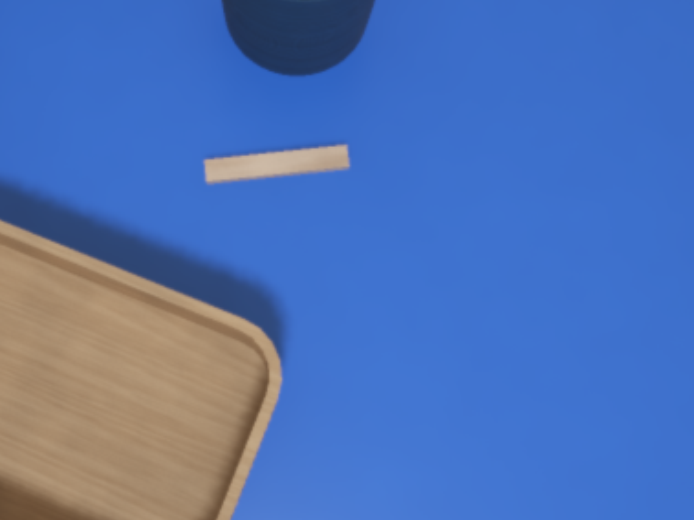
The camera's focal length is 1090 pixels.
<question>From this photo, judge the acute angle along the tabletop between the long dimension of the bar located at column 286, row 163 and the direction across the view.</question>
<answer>Approximately 7°.</answer>
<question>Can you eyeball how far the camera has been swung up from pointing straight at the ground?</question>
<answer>Approximately 11°.</answer>
